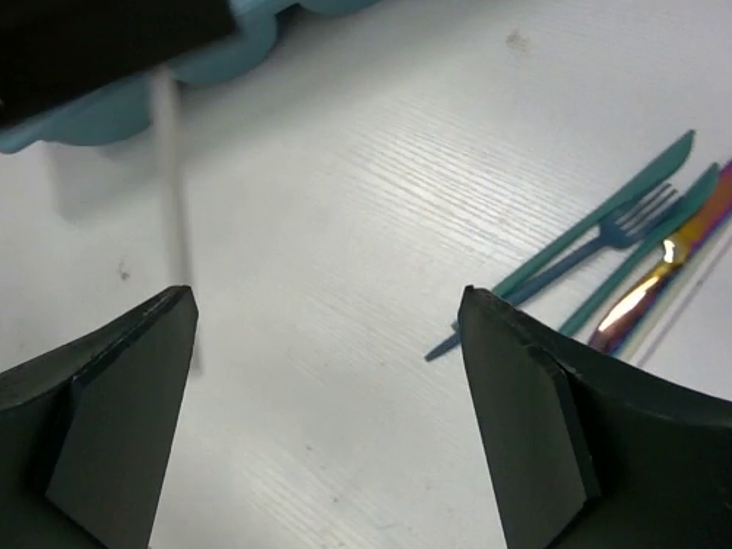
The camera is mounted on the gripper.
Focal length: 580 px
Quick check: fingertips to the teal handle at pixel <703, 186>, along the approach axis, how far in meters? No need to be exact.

0.15 m.

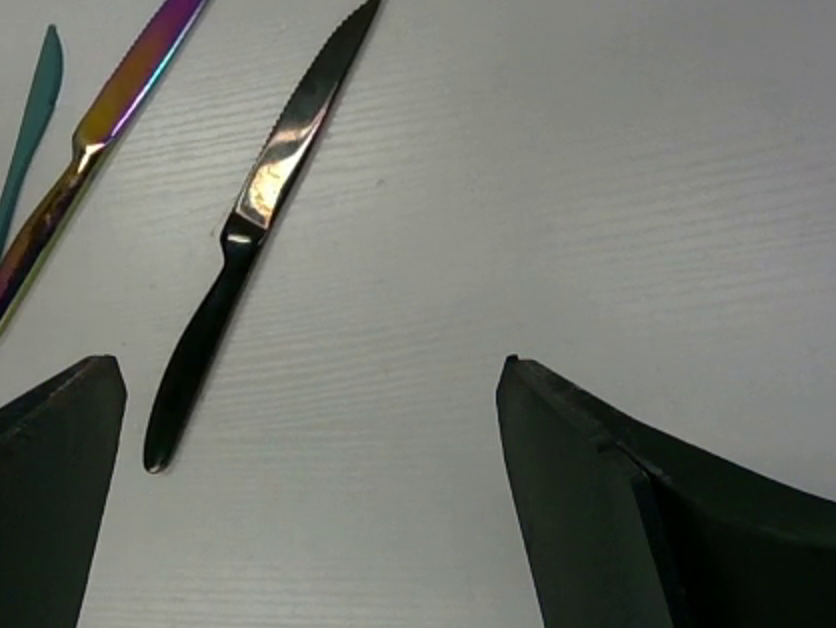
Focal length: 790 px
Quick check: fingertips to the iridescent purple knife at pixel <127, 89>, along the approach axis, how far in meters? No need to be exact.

0.20 m.

